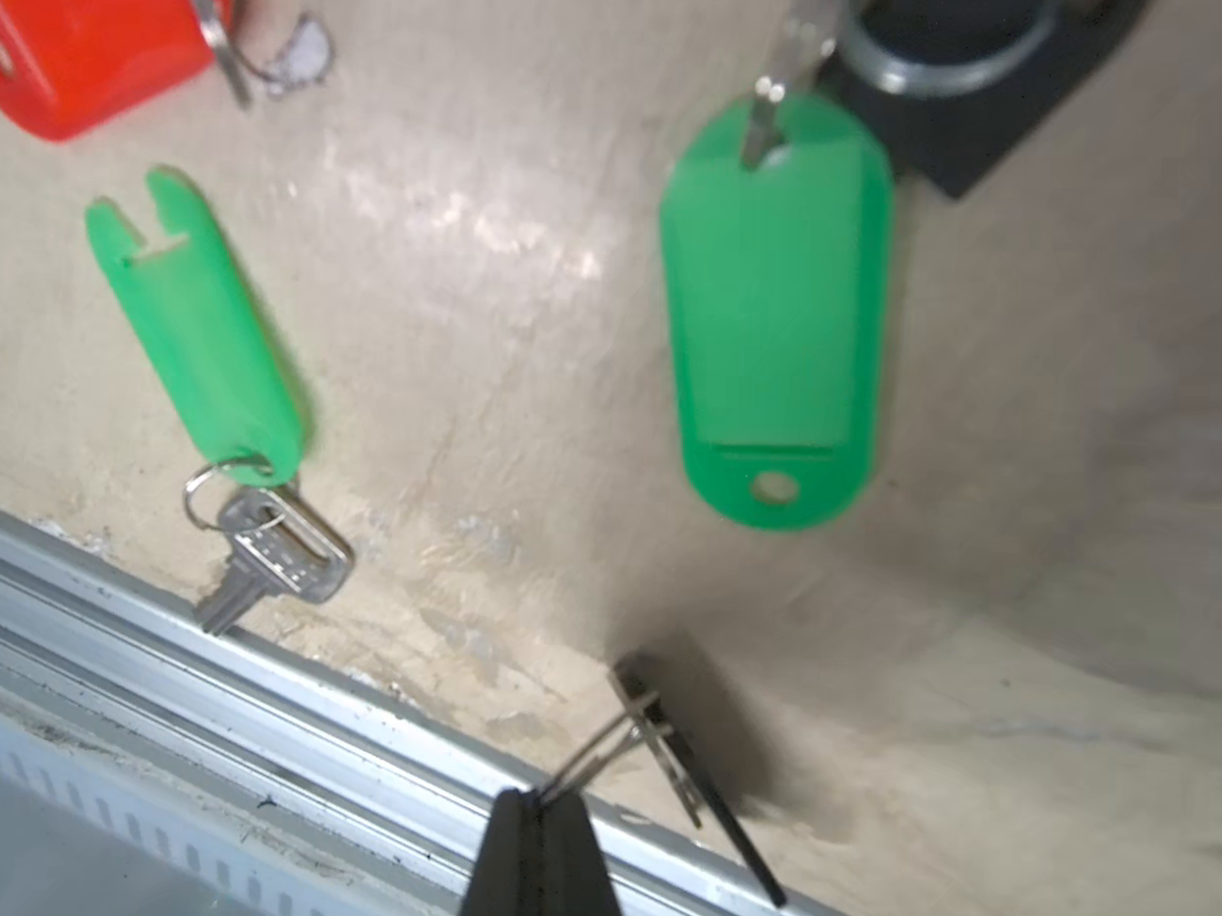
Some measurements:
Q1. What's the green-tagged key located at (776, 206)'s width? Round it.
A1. 1 inch

